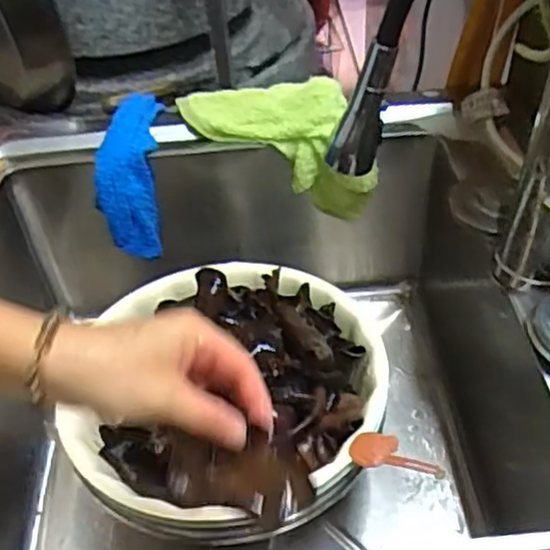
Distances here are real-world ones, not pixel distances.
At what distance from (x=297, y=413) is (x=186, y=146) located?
331 mm

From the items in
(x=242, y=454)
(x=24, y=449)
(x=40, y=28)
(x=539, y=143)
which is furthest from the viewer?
(x=40, y=28)

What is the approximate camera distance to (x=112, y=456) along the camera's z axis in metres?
0.597

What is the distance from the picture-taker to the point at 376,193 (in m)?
0.758

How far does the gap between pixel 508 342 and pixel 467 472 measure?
0.148 metres

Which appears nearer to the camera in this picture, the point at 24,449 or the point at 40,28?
the point at 24,449

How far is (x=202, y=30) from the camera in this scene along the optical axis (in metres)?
1.086

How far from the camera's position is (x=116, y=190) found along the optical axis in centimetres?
71.4

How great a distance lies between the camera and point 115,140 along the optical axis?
733 mm

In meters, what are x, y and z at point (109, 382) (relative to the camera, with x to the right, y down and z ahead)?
(-0.084, 0.055, 0.345)

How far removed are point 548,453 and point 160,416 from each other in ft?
1.549

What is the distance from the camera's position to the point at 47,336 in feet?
1.124

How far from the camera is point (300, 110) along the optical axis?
2.404 feet

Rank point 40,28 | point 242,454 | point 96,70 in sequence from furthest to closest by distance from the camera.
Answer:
point 96,70 → point 40,28 → point 242,454

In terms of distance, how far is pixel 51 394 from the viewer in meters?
0.360

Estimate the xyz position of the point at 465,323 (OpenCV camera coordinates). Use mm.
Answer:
(220, 57, 772)

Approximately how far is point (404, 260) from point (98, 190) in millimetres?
362

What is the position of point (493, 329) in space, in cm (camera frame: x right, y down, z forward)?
(24.3, 6.1, 74.3)

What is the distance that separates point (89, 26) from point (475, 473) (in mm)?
842

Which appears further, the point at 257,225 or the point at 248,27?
the point at 248,27

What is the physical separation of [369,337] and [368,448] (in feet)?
0.411

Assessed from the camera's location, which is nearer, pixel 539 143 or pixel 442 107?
pixel 539 143

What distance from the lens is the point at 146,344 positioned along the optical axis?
355 mm
